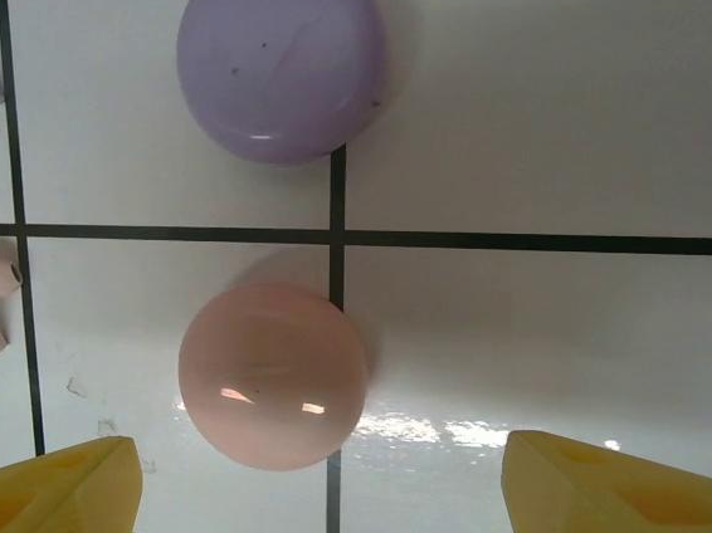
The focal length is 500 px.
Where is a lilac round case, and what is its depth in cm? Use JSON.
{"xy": [282, 45], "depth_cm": 10.8}
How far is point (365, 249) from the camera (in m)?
0.13
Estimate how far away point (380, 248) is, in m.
0.13
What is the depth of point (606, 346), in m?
0.12
